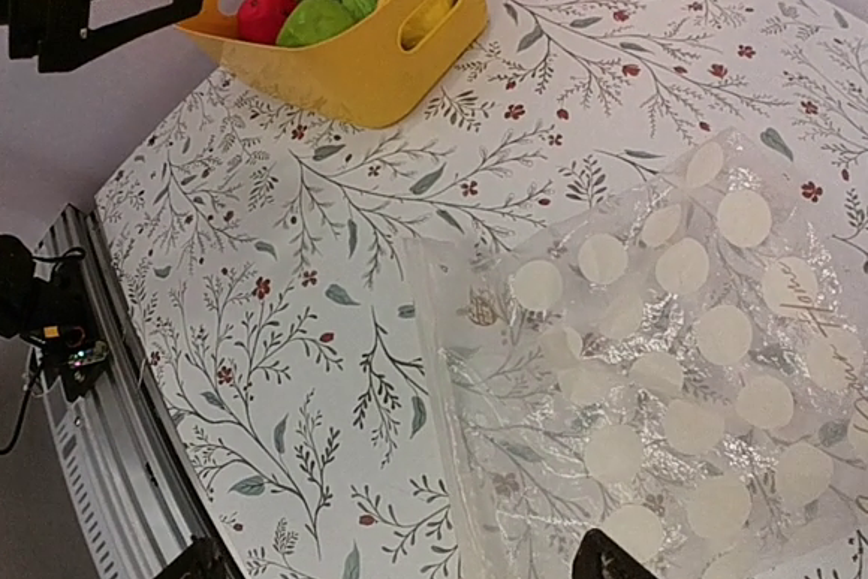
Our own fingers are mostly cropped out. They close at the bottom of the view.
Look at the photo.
Input: What distance is the toy food near (x=318, y=20) from the robot's fingertips? Answer in cm. Digits only.
Output: 41.6
